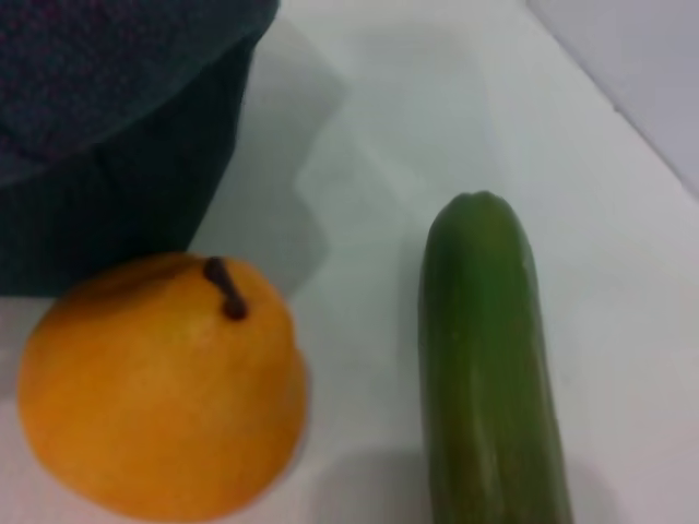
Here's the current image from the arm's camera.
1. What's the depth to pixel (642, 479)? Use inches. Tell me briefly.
The camera is separated from pixel (642, 479) by 9.5 inches.
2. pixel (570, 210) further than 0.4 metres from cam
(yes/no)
No
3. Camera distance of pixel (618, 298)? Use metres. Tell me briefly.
Along the camera's viewing axis, pixel (618, 298) is 0.284 metres out.
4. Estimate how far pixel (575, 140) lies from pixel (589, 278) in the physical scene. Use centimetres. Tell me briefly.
The Euclidean distance from pixel (589, 278) to pixel (575, 140) measures 8.2 centimetres.
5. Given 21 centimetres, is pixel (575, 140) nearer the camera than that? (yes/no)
No
